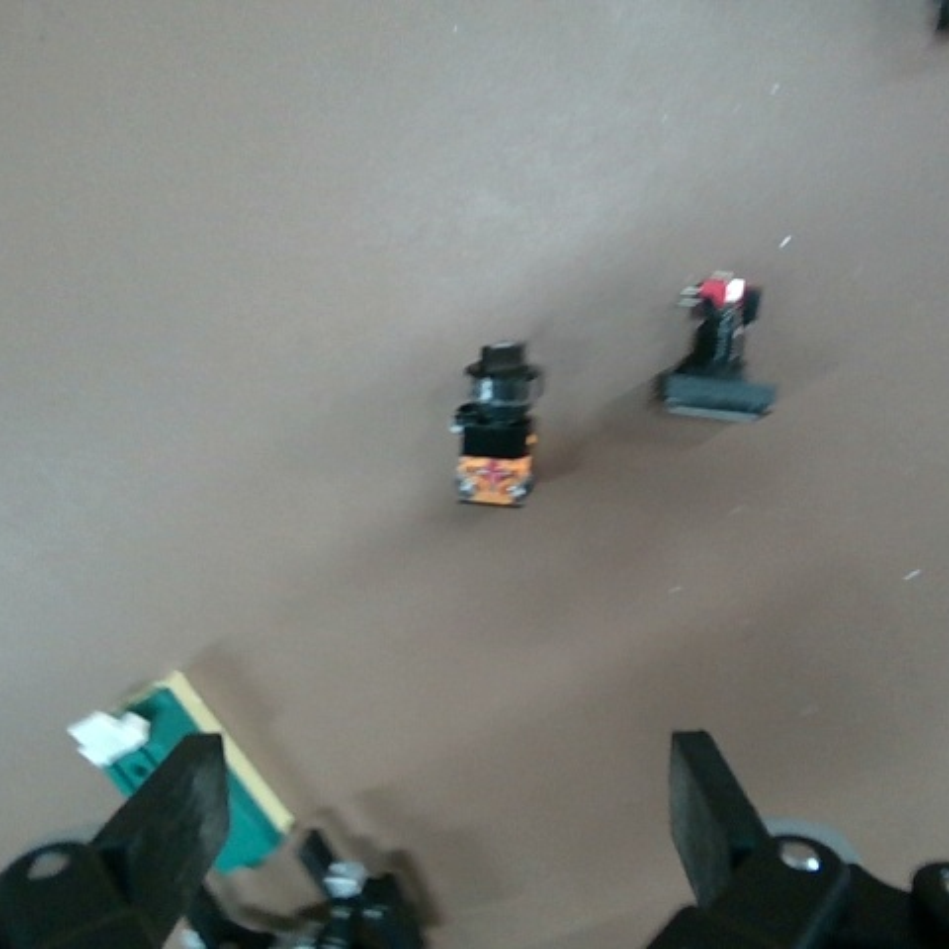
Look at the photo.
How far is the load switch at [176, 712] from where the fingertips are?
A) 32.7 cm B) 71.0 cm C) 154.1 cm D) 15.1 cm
A) 32.7 cm
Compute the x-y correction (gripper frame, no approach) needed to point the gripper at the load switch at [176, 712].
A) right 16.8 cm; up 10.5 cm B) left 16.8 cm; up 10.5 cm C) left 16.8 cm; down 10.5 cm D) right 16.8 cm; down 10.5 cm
C) left 16.8 cm; down 10.5 cm
